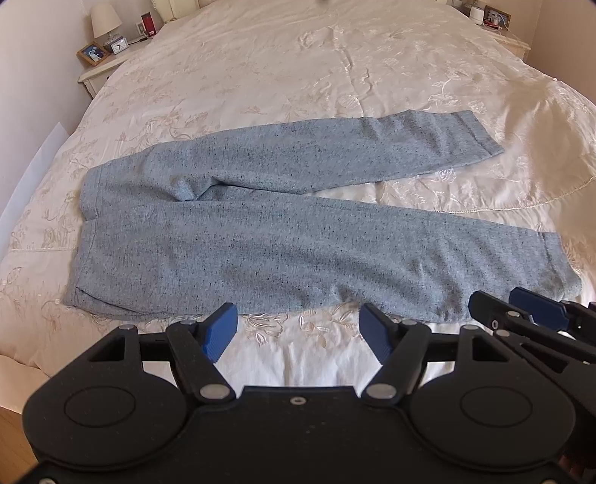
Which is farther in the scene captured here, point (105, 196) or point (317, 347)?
point (105, 196)

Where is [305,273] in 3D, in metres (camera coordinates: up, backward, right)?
(-0.040, -0.359, 0.010)

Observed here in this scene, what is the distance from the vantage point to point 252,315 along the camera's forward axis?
353mm

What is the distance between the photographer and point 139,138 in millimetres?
561

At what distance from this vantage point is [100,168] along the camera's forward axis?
1.611ft

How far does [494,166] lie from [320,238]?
0.403 meters

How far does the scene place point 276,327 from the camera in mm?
343

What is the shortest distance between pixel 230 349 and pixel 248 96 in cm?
55.0

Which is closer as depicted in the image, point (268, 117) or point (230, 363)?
point (230, 363)

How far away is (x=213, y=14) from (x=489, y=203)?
1479 mm

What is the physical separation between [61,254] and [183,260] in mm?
323

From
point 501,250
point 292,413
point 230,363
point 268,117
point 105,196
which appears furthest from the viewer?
point 268,117

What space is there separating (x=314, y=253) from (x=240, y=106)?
41.3cm

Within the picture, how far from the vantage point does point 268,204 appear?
419 mm

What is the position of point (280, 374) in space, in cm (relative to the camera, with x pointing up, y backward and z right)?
(-15.7, -31.0, -2.1)

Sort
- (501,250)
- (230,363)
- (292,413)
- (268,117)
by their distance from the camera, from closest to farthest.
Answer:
1. (292,413)
2. (230,363)
3. (501,250)
4. (268,117)

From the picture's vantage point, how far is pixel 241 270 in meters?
0.375

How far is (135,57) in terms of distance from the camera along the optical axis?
887mm

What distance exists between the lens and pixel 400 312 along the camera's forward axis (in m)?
0.328

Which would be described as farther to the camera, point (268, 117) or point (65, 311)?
point (268, 117)

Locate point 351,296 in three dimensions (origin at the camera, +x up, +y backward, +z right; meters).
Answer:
(-0.067, -0.341, 0.066)

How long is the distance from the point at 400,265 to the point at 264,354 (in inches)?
8.41

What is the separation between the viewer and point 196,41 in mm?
898
